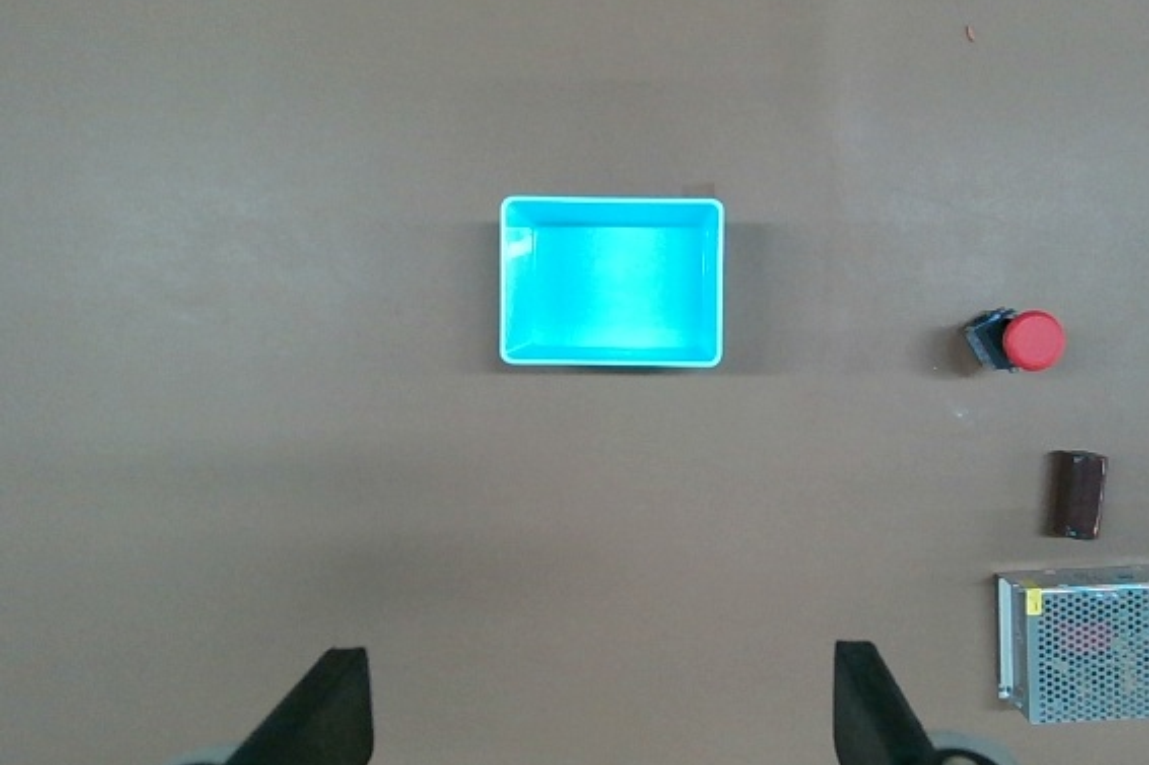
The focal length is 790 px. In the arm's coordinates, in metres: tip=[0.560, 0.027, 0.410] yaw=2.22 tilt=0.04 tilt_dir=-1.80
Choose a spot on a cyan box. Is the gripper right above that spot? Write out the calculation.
Cyan box: pixel (612, 281)
Where the gripper would land: (656, 415)
Offset right in the picture ~ -0.031 m
Offset up in the picture ~ 0.100 m
Picture right, in the arm's axes = (cos(yaw), sin(yaw)) = (cos(2.22), sin(2.22)) = (-0.605, 0.797)
Picture up, in the arm's axes = (-sin(yaw), cos(yaw)) = (-0.797, -0.605)
Move = offset right * picture right + offset up * picture up = -0.031 * (-0.605, 0.797) + 0.100 * (-0.797, -0.605) = (-0.061, -0.085) m
New position = tip + move = (0.560, 0.027) + (-0.061, -0.085) = (0.499, -0.058) m
Distance to move = sqrt((-0.061)**2 + (-0.085)**2) = 0.105 m
Lined up (within 0.02 m)? 0.105 >= 0.02, so no
